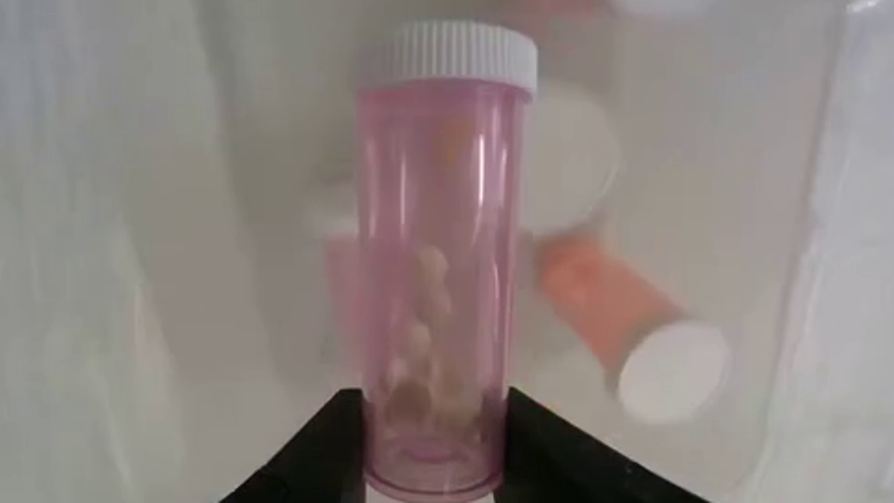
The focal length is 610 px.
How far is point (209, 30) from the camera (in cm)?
15.5
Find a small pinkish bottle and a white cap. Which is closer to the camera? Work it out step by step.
Small pinkish bottle: at (447, 88), depth ≈ 8.0 cm
White cap: at (671, 377), depth ≈ 13.6 cm
Comparison: 8.0 < 13.6
Closer to the camera: small pinkish bottle
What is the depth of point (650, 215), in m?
0.187
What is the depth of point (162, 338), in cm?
18.8
